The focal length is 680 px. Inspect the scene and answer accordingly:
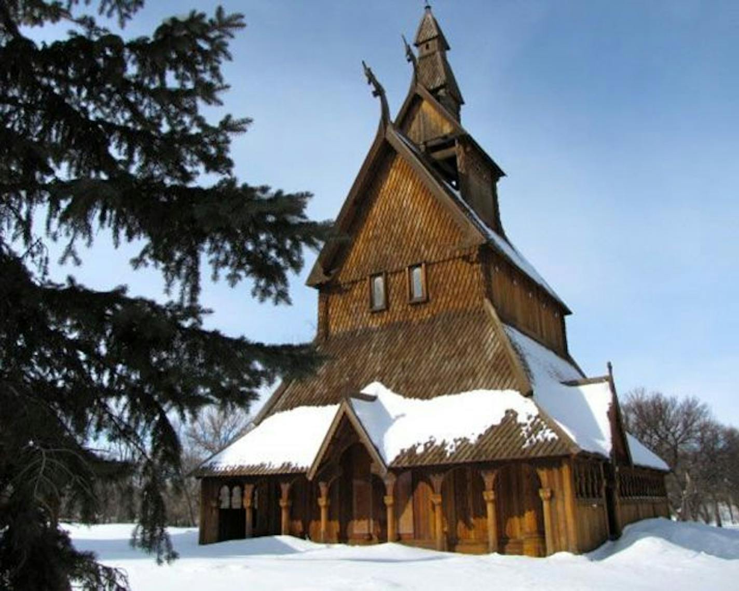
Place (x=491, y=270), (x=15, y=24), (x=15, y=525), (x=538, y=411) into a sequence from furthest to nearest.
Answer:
1. (x=491, y=270)
2. (x=538, y=411)
3. (x=15, y=24)
4. (x=15, y=525)

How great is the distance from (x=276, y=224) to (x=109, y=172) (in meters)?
1.76

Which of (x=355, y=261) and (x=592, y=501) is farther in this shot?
(x=355, y=261)

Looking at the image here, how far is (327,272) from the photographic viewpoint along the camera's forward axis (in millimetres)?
24344

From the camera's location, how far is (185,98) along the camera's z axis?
20.1 ft

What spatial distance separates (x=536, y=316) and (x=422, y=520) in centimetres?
1021

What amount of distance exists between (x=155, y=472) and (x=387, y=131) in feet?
67.6

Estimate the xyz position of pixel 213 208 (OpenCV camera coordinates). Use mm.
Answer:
(-1161, -649, 5078)

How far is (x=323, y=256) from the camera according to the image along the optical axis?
80.4 ft

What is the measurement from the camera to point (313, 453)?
1891 centimetres

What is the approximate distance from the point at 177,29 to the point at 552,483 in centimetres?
1343

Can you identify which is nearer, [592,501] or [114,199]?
[114,199]

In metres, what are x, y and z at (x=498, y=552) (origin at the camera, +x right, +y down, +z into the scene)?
(3.12, 6.19, 16.45)

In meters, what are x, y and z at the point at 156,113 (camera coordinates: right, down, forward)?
(-1.95, -1.67, 6.25)

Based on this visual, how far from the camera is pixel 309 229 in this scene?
521 centimetres

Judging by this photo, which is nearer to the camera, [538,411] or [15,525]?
[15,525]

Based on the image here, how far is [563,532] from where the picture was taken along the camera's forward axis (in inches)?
610

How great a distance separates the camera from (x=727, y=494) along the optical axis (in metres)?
64.6

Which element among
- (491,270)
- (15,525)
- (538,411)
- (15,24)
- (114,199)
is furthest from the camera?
(491,270)

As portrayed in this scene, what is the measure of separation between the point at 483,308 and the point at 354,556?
8527mm

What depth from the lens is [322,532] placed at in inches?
732

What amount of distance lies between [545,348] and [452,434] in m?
8.72

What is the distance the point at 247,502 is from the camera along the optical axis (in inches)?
787
